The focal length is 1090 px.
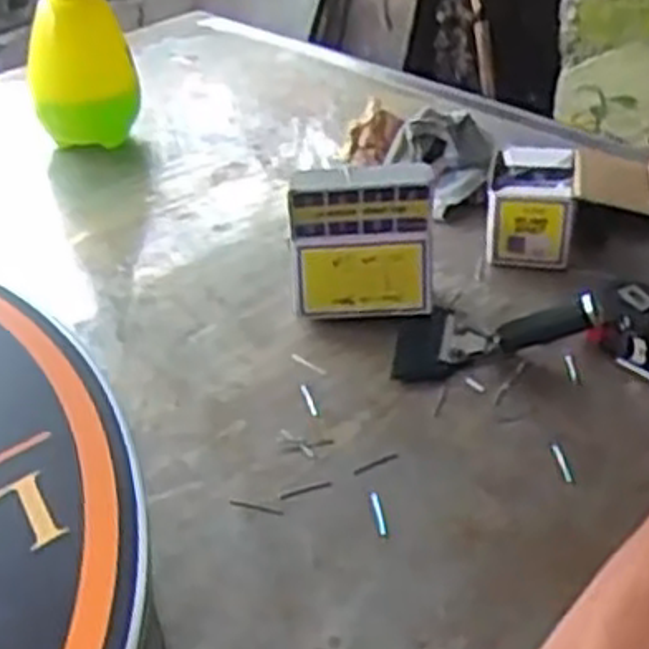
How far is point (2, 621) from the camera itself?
1.710ft

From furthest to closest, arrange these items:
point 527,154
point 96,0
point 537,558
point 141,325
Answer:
point 96,0, point 527,154, point 141,325, point 537,558

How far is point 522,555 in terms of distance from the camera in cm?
78.6

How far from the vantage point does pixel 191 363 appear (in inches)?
38.65

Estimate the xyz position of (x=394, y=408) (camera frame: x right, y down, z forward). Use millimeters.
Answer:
(59, 71, 922)

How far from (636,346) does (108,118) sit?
750mm

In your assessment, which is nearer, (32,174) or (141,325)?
(141,325)

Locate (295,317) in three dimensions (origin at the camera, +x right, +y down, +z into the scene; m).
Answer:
(-0.028, -0.007, 1.033)

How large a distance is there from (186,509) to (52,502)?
0.756ft

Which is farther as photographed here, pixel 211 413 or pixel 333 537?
pixel 211 413

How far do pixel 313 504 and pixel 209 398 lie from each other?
0.159m

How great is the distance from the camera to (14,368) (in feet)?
2.315

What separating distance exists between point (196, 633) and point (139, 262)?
0.517 m

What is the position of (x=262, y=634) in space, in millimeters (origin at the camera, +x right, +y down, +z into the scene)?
(-40, 202, 703)

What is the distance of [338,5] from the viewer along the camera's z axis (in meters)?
2.387

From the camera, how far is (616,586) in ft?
1.214

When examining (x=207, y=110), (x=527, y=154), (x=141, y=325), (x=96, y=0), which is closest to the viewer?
(x=141, y=325)

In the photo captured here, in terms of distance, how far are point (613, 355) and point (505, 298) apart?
14.8cm

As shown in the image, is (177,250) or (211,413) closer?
(211,413)

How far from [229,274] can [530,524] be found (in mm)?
439

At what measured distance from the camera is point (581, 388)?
3.124 ft

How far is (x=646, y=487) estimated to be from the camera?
33.20 inches

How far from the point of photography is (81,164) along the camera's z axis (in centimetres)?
133.3
